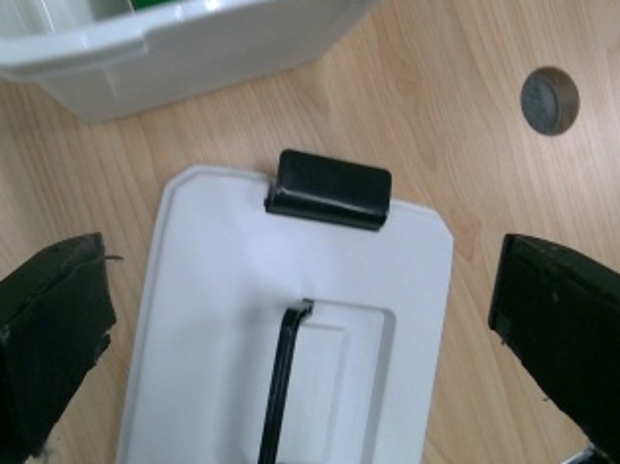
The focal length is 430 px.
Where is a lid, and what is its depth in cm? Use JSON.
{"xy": [213, 317], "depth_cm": 23.1}
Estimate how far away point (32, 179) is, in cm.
23.6
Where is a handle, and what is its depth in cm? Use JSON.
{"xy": [282, 376], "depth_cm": 20.5}
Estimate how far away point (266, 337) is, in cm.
23.8
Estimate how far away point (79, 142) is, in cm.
24.1
